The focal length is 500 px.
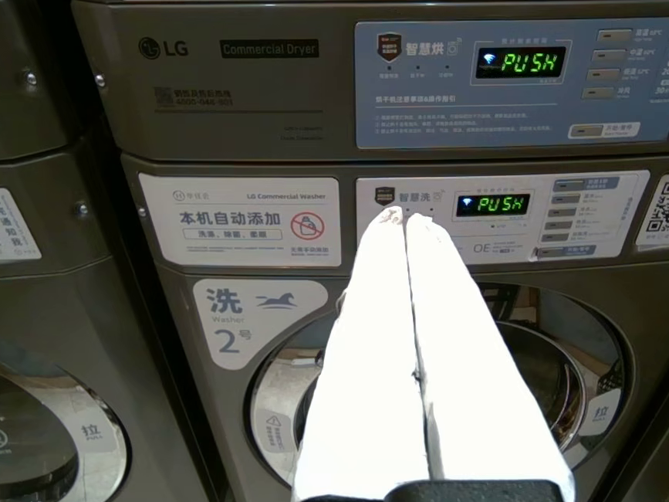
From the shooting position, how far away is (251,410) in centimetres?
69.7

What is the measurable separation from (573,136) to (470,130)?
0.307 feet

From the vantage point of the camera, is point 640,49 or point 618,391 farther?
point 618,391

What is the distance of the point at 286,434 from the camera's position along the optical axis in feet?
2.34

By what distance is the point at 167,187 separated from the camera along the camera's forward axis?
48.2cm

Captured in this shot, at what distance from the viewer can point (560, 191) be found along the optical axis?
0.47 meters

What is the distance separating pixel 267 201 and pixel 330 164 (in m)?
0.07

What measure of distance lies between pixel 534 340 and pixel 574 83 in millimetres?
332

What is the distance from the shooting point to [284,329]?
590 millimetres

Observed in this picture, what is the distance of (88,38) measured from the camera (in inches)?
16.39

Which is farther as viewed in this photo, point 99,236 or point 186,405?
point 186,405

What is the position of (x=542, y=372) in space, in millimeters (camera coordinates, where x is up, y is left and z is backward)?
(-163, -279, -663)

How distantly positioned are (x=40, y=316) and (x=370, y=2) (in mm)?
498

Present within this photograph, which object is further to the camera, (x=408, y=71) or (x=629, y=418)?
(x=629, y=418)

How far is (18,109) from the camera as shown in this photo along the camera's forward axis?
45.8cm

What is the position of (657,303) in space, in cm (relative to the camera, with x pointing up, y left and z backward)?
(-6.2, -38.4, -58.0)

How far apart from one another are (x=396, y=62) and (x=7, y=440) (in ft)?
2.50

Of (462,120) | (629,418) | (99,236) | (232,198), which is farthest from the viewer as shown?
(629,418)

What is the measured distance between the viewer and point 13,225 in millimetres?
518

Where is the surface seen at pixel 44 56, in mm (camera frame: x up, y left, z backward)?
(167, 249, -450)

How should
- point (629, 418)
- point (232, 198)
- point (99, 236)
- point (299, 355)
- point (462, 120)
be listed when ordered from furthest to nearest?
point (629, 418) → point (299, 355) → point (99, 236) → point (232, 198) → point (462, 120)

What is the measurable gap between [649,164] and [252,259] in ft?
1.29

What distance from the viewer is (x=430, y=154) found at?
0.45 metres
